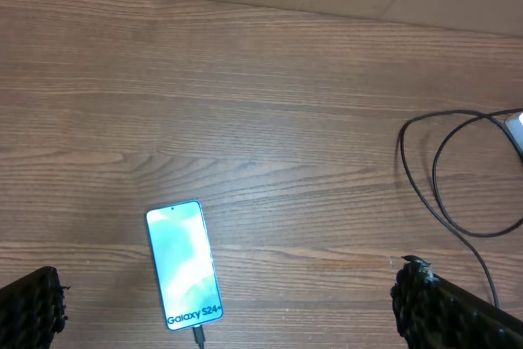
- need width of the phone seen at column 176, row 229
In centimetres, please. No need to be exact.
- About 7 centimetres.
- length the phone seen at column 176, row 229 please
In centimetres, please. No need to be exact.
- Looks like 16 centimetres.
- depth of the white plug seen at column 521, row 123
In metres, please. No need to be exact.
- Its depth is about 0.52 metres.
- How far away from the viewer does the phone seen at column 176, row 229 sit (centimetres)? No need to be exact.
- Around 43 centimetres.
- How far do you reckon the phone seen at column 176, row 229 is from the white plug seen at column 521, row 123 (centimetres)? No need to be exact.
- Estimated: 57 centimetres.
